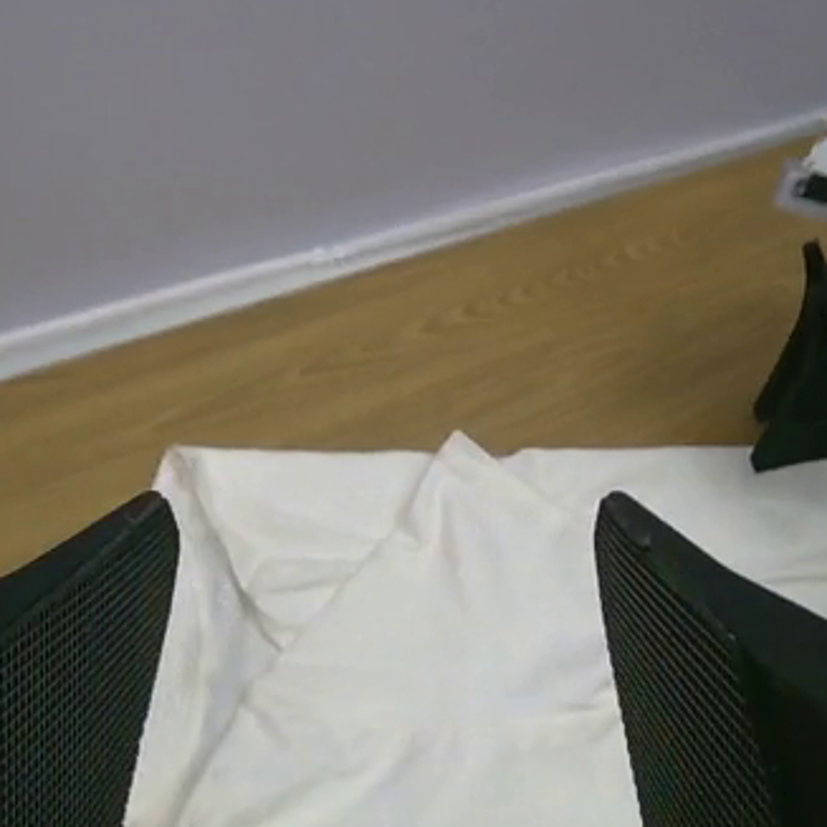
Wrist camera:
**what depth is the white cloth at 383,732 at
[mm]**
Approximately 505 mm.

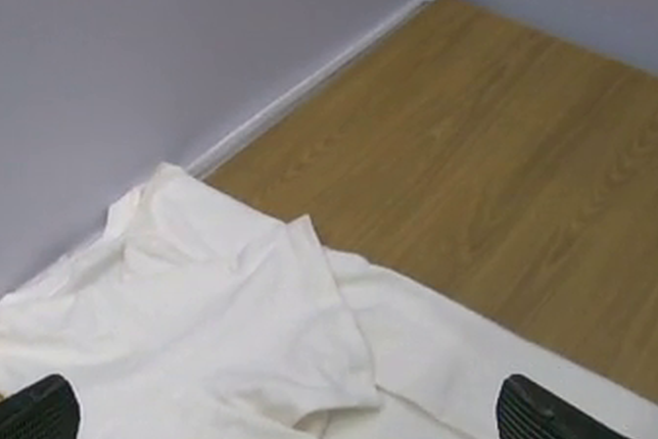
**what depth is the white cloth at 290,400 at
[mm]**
Approximately 545 mm.

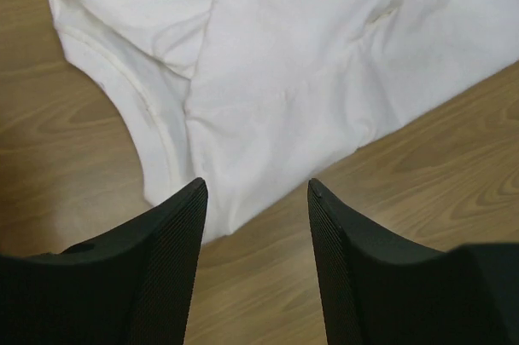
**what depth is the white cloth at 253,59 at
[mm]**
Approximately 307 mm.

